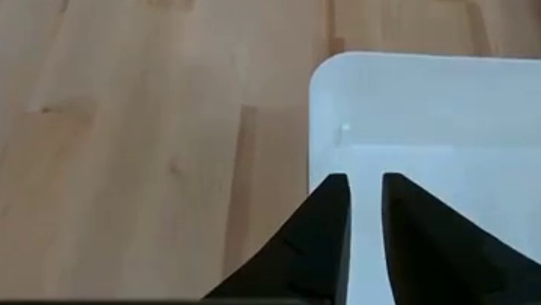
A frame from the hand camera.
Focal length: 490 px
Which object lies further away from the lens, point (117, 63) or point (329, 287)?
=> point (117, 63)
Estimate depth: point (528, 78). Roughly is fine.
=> 239mm
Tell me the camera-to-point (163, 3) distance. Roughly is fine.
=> 355mm
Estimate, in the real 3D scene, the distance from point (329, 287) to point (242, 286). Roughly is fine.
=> 11mm
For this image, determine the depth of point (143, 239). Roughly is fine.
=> 270mm
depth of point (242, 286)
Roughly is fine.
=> 63mm
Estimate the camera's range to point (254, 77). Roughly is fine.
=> 322mm
